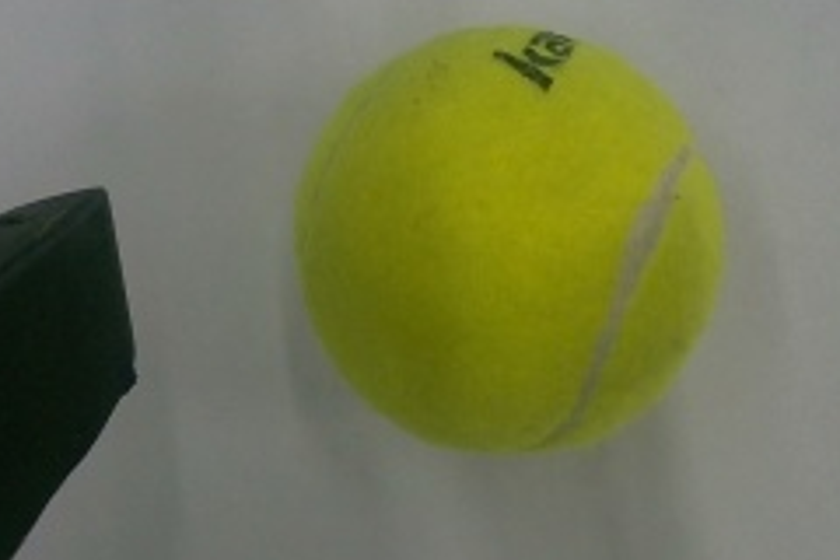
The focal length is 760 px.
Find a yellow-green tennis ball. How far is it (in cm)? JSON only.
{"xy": [512, 239], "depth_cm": 9.3}
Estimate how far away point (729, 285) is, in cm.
15.7
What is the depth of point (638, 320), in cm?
9.8
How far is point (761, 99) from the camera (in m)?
0.160
